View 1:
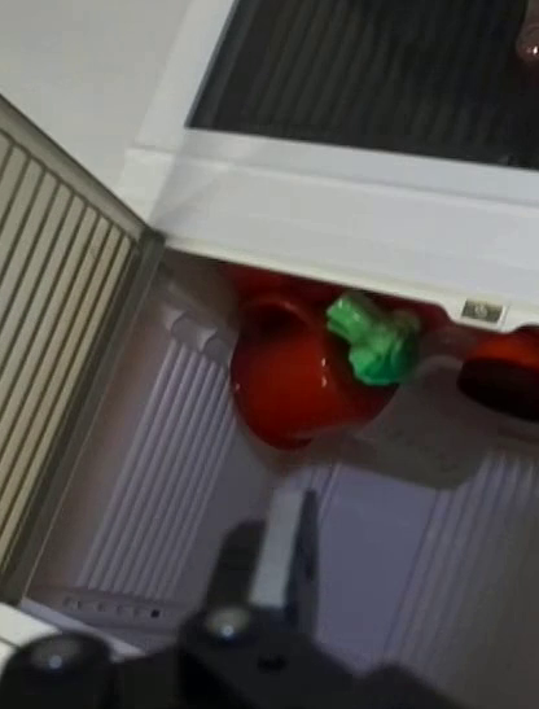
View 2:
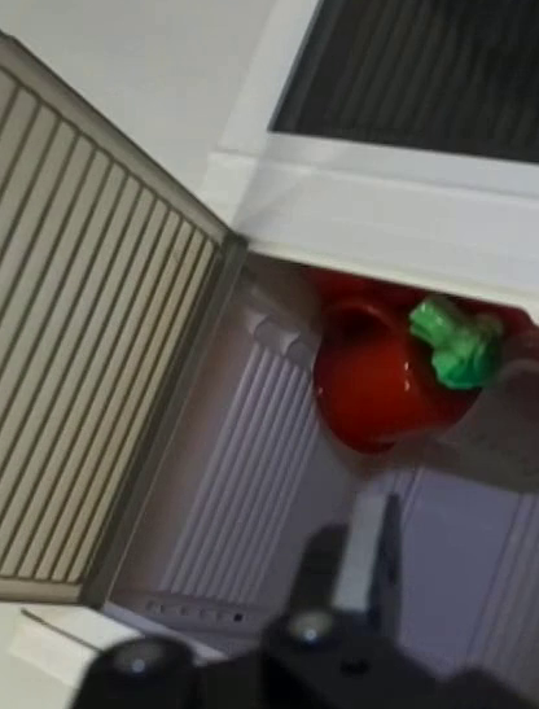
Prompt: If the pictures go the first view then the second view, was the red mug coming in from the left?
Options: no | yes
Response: yes

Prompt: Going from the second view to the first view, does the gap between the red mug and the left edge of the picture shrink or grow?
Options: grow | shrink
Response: shrink

